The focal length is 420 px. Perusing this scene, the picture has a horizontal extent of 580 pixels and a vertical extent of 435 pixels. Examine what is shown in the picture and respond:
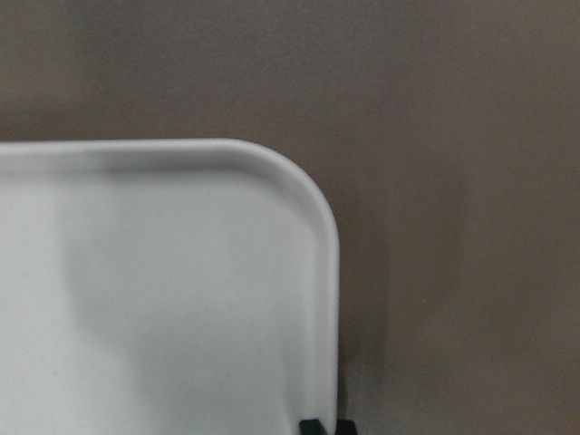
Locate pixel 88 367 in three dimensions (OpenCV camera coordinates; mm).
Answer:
(-66, 49, 137)

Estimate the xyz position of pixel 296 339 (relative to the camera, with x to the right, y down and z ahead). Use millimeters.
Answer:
(2, 41, 141)

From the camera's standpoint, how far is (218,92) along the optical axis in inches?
4.92

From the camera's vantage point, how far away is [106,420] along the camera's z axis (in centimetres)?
13.9

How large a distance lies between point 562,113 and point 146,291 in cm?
14.4

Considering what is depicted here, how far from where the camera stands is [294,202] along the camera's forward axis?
0.436 ft

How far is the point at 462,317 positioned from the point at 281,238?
2.78 inches

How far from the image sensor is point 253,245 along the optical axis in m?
0.134

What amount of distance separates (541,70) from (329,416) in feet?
0.435

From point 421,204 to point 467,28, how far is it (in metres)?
0.055

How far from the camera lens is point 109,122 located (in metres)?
0.125

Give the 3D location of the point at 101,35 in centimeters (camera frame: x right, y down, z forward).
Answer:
(-5.4, -5.2, 12.0)

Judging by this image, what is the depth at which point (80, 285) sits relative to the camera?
0.132 metres

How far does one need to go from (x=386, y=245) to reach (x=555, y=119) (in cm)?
6.7

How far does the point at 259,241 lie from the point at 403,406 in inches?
3.25

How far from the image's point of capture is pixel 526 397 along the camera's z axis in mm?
156

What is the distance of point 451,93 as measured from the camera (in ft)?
0.425

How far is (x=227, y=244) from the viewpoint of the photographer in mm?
133
